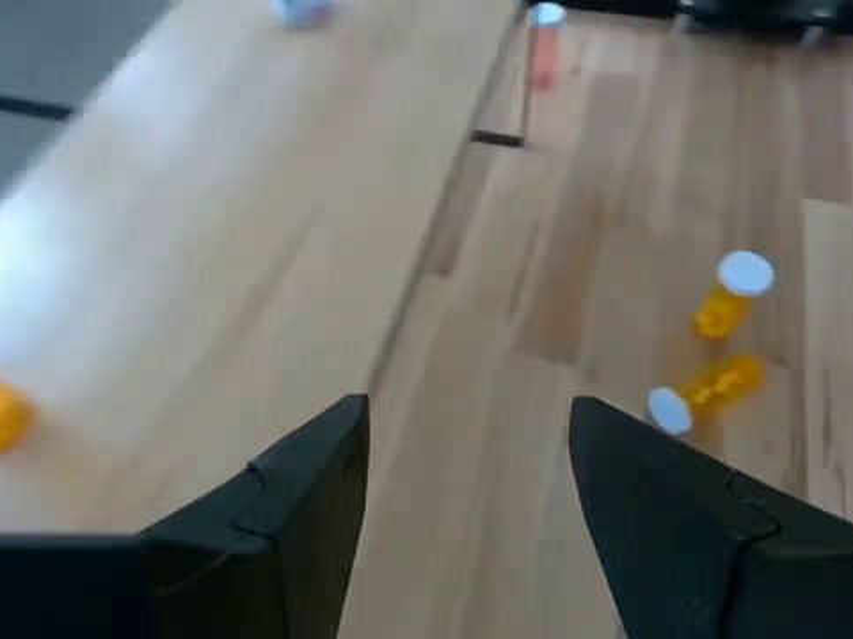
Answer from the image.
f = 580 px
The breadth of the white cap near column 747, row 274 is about 2.8 cm.
